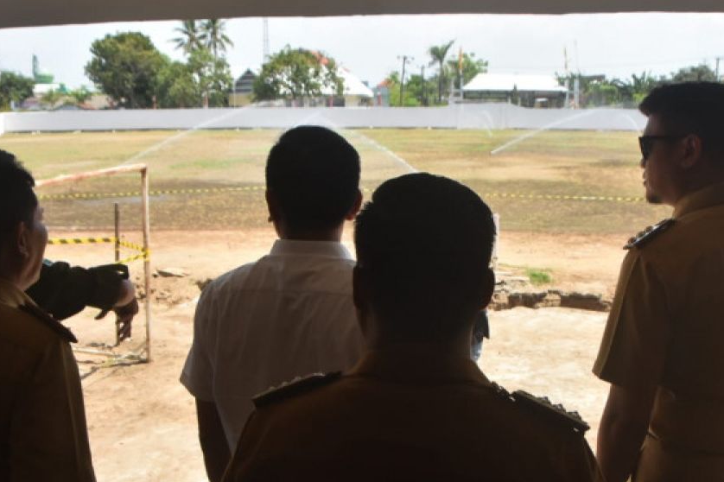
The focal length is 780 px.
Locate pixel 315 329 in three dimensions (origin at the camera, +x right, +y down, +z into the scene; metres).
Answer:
(-0.10, 0.20, 1.79)

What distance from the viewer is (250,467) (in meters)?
1.05

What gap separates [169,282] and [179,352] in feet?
9.36

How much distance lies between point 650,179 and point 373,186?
61.6 ft

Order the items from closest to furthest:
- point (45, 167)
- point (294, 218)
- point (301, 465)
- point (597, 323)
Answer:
point (301, 465)
point (294, 218)
point (597, 323)
point (45, 167)

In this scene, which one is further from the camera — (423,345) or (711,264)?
(711,264)

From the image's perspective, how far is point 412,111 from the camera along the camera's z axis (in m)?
46.6

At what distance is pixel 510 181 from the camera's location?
860 inches

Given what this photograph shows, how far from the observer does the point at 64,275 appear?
2239 millimetres

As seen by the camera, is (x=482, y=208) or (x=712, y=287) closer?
(x=482, y=208)

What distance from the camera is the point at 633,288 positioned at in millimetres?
1996

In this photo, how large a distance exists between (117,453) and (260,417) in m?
4.70

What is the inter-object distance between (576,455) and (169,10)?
7.63 ft

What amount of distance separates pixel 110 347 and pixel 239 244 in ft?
17.7

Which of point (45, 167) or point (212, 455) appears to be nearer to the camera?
point (212, 455)

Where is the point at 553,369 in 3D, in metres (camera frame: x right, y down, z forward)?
(1.71, 1.15, 6.88)

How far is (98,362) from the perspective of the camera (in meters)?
7.49

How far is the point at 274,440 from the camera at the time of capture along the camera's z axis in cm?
105

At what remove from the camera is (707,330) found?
193 cm

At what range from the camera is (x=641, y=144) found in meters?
2.16

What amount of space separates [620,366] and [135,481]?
3.81 meters

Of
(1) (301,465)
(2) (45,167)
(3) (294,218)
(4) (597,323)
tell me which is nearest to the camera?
(1) (301,465)

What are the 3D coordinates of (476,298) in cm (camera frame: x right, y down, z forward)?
(17, 8, 112)
